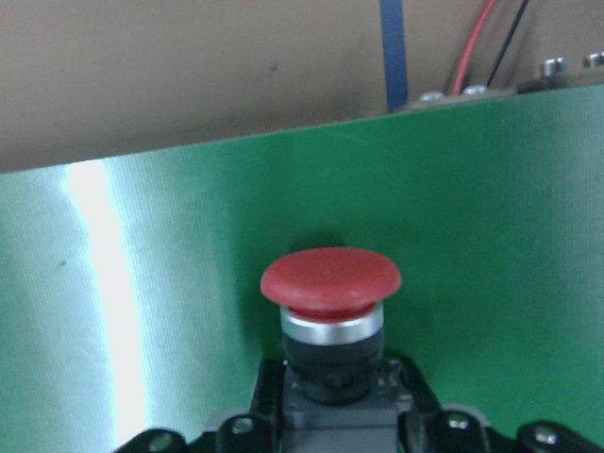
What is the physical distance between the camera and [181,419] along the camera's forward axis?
156 millimetres

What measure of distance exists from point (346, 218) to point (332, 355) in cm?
4.4

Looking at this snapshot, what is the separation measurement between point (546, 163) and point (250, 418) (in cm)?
11.9

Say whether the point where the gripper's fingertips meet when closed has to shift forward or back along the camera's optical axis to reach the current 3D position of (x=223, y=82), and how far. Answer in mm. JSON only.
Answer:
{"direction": "forward", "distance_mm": 42}

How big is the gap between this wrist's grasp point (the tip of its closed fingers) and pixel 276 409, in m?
0.04

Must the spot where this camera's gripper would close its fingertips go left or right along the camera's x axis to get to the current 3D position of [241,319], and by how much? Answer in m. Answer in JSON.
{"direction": "left", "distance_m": 0.033}

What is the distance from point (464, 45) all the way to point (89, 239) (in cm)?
17.9

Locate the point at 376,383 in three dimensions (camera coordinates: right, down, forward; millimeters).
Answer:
(22, 48, 134)

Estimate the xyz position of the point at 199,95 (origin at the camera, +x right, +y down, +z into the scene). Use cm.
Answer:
(-4.8, -6.1, 20.3)

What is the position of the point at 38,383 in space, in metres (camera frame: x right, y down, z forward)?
(-0.093, 0.055, 0.153)

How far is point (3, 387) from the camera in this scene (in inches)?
5.99

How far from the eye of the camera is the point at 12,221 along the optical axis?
0.463 feet

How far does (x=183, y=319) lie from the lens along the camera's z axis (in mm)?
149

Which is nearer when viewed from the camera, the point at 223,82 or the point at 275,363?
the point at 275,363

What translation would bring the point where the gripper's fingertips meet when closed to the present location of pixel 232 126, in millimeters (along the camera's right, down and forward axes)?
(-45, -104, 46)

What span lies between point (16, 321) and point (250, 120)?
0.12 m

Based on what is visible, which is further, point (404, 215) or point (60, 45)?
point (60, 45)

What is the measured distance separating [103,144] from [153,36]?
5.5 centimetres

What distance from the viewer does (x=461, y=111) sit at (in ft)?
0.45

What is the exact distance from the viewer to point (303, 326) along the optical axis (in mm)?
124

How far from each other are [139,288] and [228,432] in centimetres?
6.1

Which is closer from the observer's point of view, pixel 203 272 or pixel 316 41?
pixel 203 272

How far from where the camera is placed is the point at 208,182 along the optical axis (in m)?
0.14

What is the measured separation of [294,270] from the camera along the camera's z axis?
128 mm

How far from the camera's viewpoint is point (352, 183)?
0.461 ft
